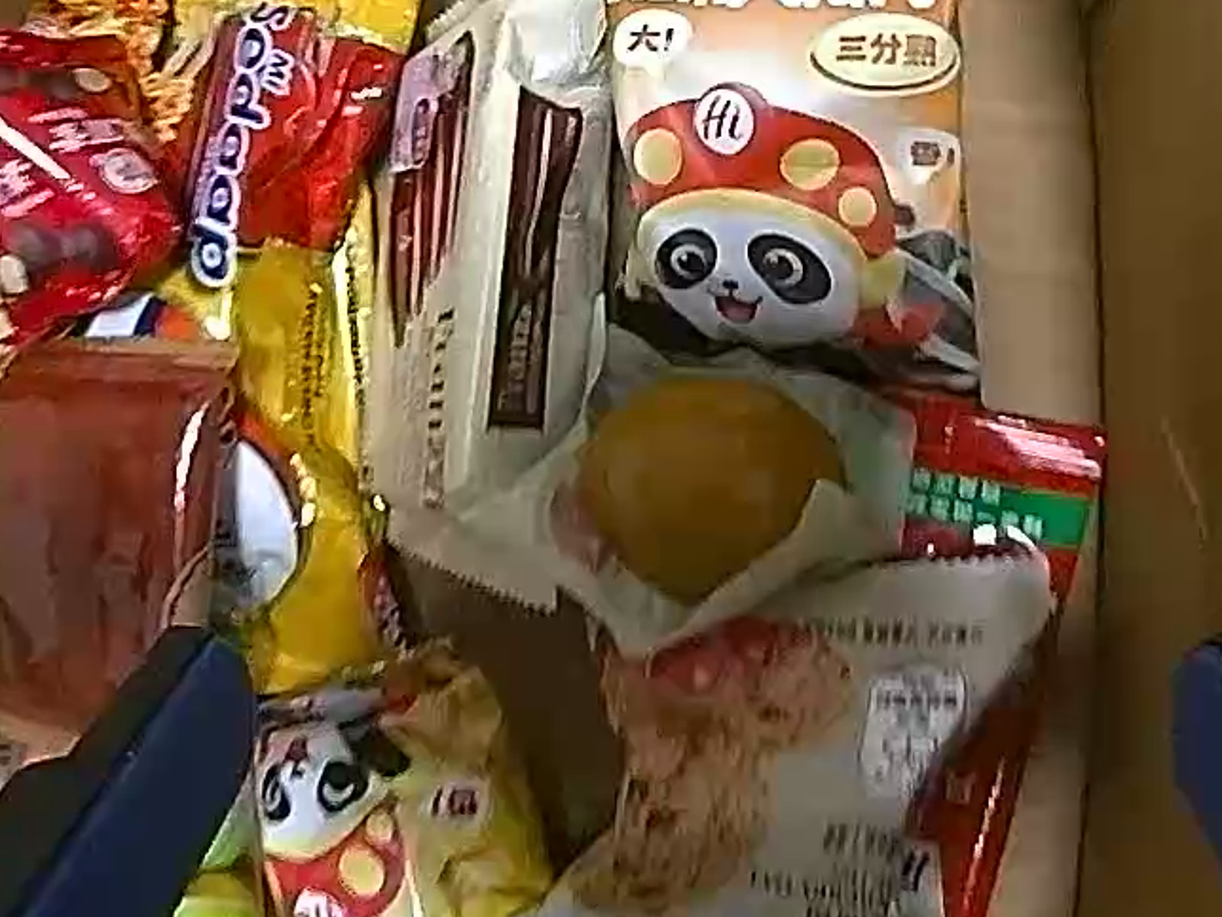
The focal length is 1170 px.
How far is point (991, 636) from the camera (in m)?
0.183
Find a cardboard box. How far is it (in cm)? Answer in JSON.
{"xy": [1133, 82], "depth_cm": 19.5}
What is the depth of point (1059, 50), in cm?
23.5
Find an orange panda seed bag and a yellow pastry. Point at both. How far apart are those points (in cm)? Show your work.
Orange panda seed bag: at (784, 103), depth ≈ 20.4 cm
Yellow pastry: at (706, 483), depth ≈ 18.8 cm
Difference in the image plane ≈ 6.6 cm
Depth difference = 20.4 - 18.8 = 1.6 cm
Distance = √(difference in the image plane² + depth difference²) = √(6.6² + 1.6²) = 6.8 cm
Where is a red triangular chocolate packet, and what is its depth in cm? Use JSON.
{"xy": [44, 179], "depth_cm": 19.8}
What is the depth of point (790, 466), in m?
0.190
